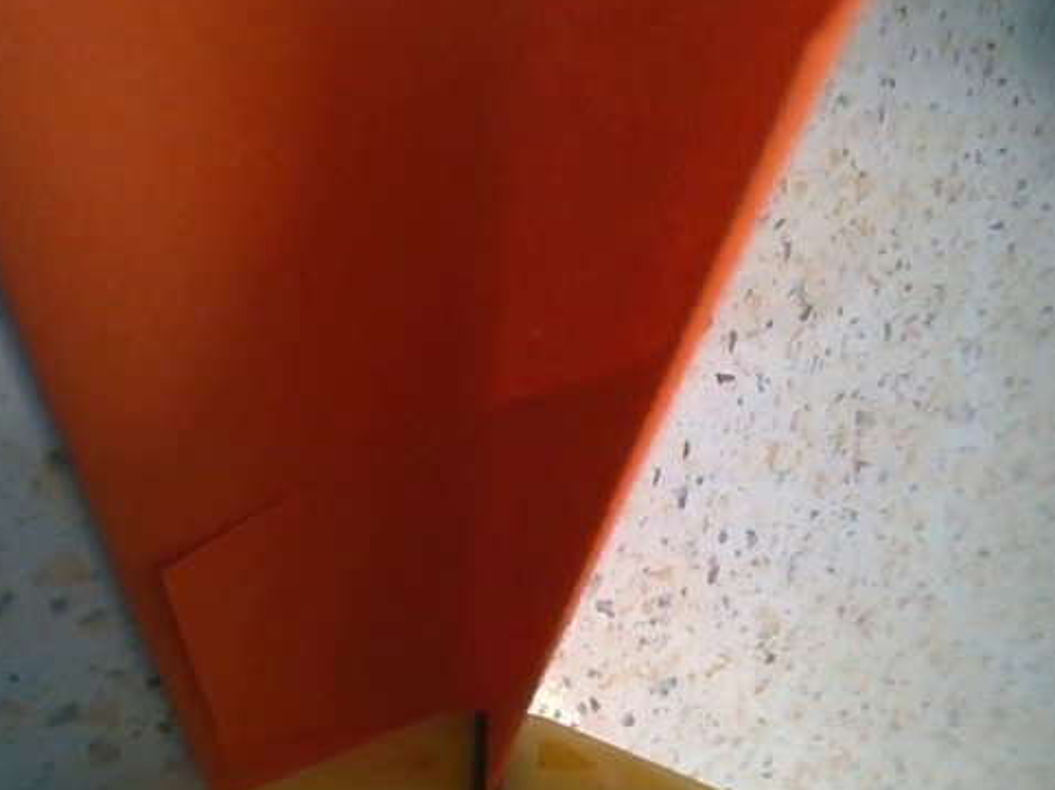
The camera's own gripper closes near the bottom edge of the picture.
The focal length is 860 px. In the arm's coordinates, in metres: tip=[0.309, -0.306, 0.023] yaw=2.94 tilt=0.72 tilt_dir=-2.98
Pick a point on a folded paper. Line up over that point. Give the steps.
Folded paper: at (388, 248)
Going straight down, the gripper lands at: (437, 722)
Error right in the picture ≈ -0.006 m
Error up in the picture ≈ 0.055 m
Picture right, in the arm's axes = (cos(yaw), sin(yaw)) = (cos(2.94), sin(2.94)) = (-0.980, 0.200)
Picture up, in the arm's axes = (-sin(yaw), cos(yaw)) = (-0.200, -0.980)
Move = error right * picture right + error up * picture up = -0.006 * (-0.980, 0.200) + 0.055 * (-0.200, -0.980) = (-0.005, -0.055) m
Target = tip + move = (0.309, -0.306) + (-0.005, -0.055) = (0.304, -0.361) m
Length of the move = sqrt((-0.005)^2 + (-0.055)^2) = 0.055 m
Lined up to begin with (within 0.02 m)? 0.055 >= 0.02, so no
